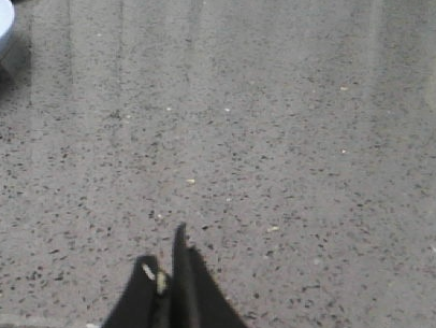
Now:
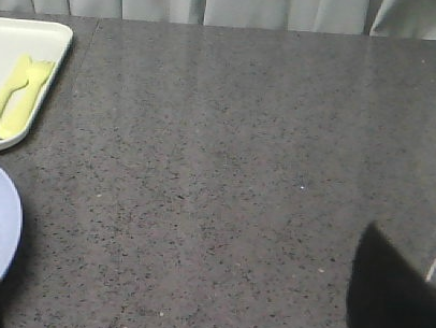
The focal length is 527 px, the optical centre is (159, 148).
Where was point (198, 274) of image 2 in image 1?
[208, 87]
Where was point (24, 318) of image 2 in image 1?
[14, 105]
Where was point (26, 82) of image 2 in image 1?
out of view
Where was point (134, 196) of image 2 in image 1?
[138, 37]
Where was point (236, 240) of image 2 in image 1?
[250, 68]
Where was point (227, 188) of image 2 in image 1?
[237, 37]
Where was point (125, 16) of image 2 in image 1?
out of view
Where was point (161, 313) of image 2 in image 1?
[168, 109]
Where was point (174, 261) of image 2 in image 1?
[182, 78]
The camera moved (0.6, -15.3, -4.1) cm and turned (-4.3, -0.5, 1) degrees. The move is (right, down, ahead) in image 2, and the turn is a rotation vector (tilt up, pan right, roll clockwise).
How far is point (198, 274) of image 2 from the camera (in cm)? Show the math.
In image 1: (208, 87)
Lens distortion: small
Corrected for the turn = (208, 87) rotated by (4.3, 0.5, -1) degrees = (212, 46)
Disparity in y = 46 - 274 = -228 px
Pixels from centre = 46 - 148 = -102 px
Depth = (focal length · move down - pixels from centre · move ahead) / disparity = (527 · (-15.3) - (-102) · (-4.1)) / (-228) = (-8063.1 - 418.2) / (-228) = -8481.3 / (-228) = 37.2 cm
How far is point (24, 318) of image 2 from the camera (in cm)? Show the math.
In image 1: (14, 105)
Lens distortion: small
Corrected for the turn = (14, 105) rotated by (4.3, 0.5, -1) degrees = (17, 68)
Disparity in y = 68 - 318 = -250 px
Pixels from centre = 68 - 148 = -80 px
Depth = (focal length · move down - pixels from centre · move ahead) / disparity = (527 · (-15.3) - (-80) · (-4.1)) / (-250) = (-8063.1 - 328) / (-250) = -8391.1 / (-250) = 33.6 cm
